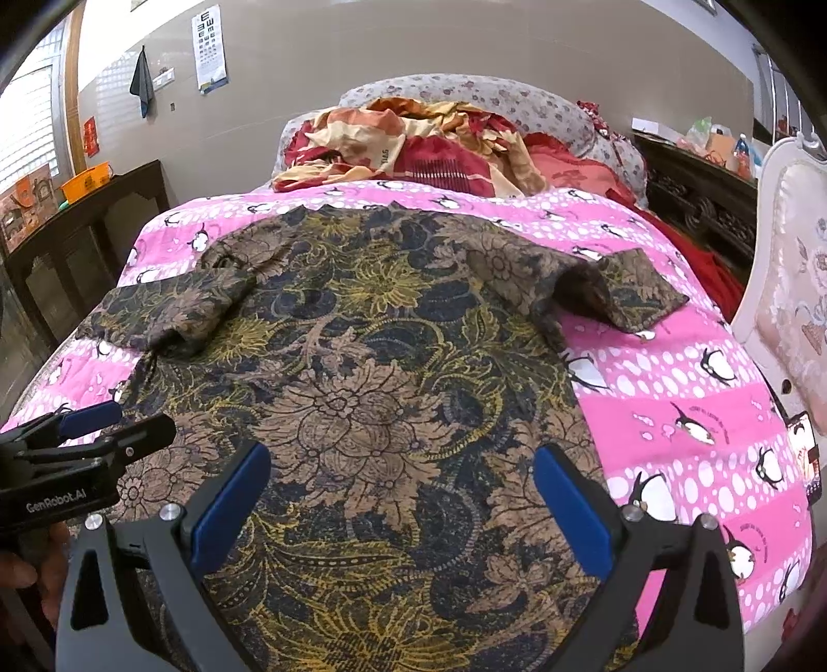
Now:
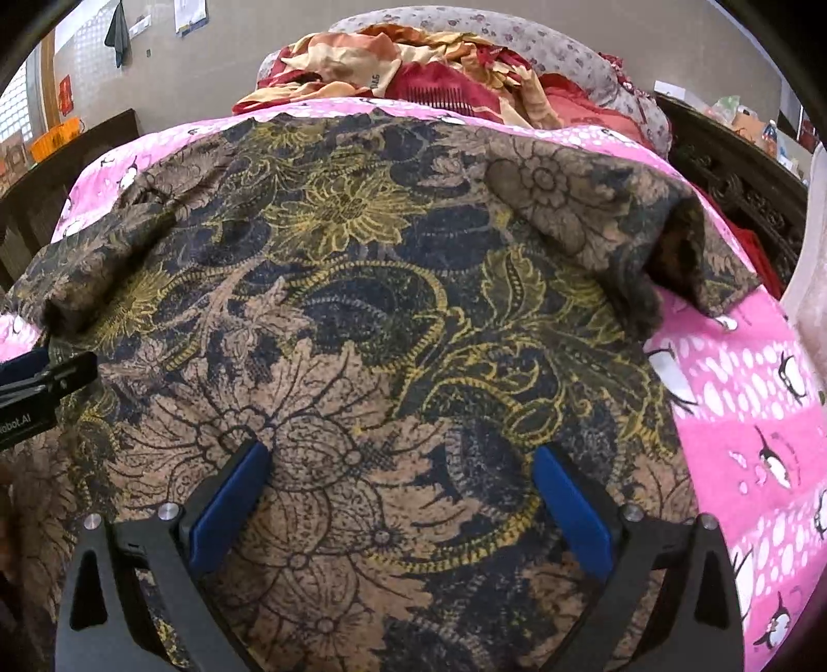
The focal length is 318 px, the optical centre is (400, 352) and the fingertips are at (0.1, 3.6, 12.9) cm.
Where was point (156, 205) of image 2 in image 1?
[239, 270]
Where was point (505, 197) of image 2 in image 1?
[479, 273]
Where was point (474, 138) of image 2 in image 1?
[461, 227]
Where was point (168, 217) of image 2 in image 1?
[252, 281]
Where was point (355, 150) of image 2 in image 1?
[384, 242]
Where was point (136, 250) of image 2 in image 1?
[234, 302]
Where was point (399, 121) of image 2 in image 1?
[410, 214]
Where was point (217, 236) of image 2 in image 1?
[302, 299]
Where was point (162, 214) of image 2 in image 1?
[248, 278]
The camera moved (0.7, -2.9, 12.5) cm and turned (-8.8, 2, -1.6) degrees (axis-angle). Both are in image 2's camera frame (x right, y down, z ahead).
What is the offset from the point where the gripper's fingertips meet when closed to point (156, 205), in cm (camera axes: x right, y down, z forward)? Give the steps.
Same point in image 1: (239, 270)
Lens distortion: too large to triangulate
Depth by eye ≈ 18.5 cm
Right of the camera ≈ -20.4 cm
Down from the camera ≈ -12.2 cm
From the fingertips = (right, down, depth) - fingertips = (-20.4, -12.2, 18.5) - (0.1, 3.6, 12.9) = (-20.5, -15.8, 5.6) cm
Is that point where the fingertips would close? no
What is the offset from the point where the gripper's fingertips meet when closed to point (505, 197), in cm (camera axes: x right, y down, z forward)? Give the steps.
Same point in image 1: (479, 273)
Lens distortion: too large to triangulate
Depth by eye ≈ 17.4 cm
Right of the camera ≈ 6.5 cm
Down from the camera ≈ -9.7 cm
From the fingertips = (right, down, depth) - fingertips = (6.5, -9.7, 17.4) - (0.1, 3.6, 12.9) = (6.4, -13.3, 4.5) cm
Is that point where the fingertips would close? no
